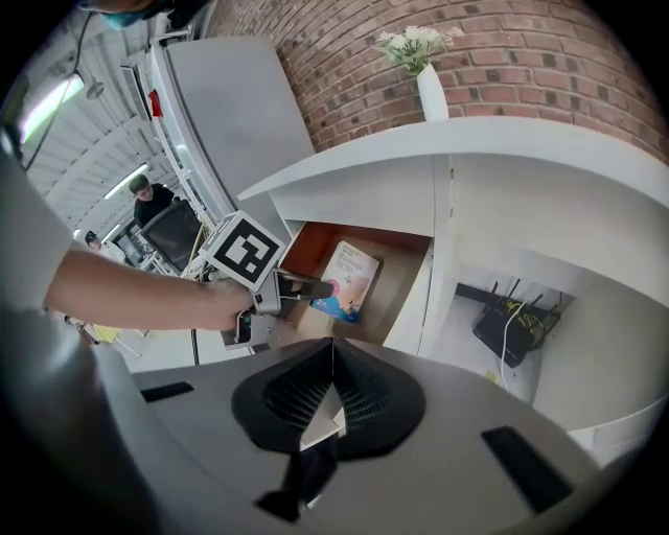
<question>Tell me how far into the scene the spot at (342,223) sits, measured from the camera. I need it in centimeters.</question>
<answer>roughly 20.7 cm</answer>
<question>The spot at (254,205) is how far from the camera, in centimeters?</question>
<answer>roughly 58.3 cm</answer>
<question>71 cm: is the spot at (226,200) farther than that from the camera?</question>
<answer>no</answer>
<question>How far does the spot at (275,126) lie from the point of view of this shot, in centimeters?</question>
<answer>roughly 53.8 cm</answer>
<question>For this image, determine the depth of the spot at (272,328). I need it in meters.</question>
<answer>roughly 0.202 m</answer>
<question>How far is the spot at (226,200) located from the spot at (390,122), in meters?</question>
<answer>roughly 0.682 m</answer>
